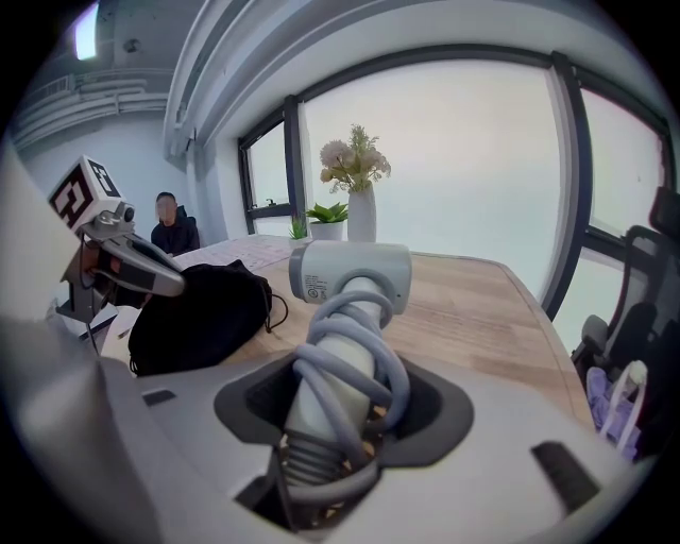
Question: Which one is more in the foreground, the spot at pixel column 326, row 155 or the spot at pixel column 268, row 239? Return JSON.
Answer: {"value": "spot at pixel column 326, row 155"}

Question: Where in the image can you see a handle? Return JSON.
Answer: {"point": [343, 352]}

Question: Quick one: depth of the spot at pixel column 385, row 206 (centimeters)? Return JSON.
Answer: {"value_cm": 89.3}

